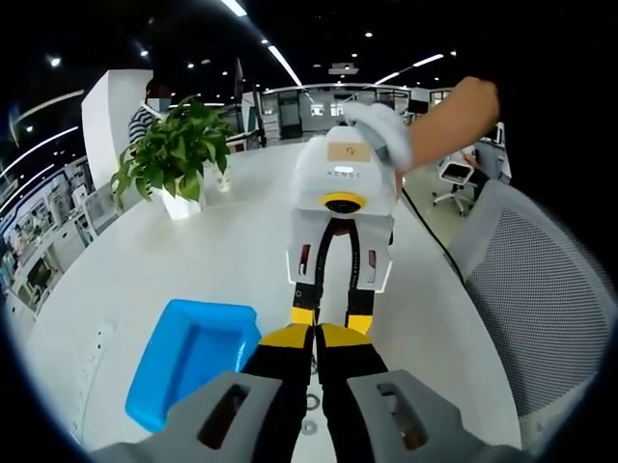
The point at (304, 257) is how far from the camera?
Estimated at 17.3 cm.
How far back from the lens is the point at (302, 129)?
Looks like 555.3 cm.
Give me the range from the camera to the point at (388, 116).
10.8 cm.
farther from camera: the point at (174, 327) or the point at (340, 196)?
That's the point at (174, 327).
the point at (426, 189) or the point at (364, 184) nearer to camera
The point at (364, 184), I think.
